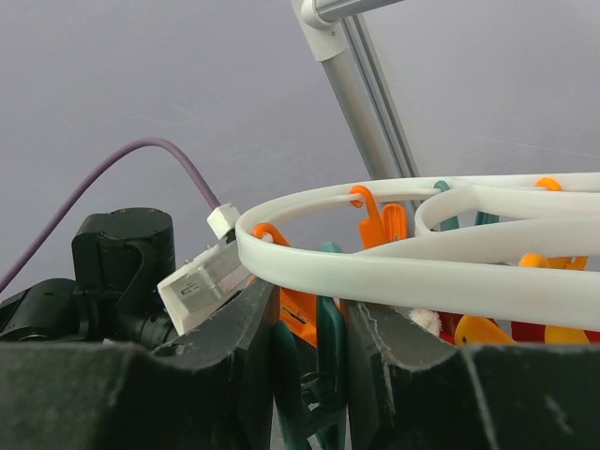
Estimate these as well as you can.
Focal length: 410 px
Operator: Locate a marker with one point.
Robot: Marker not visible
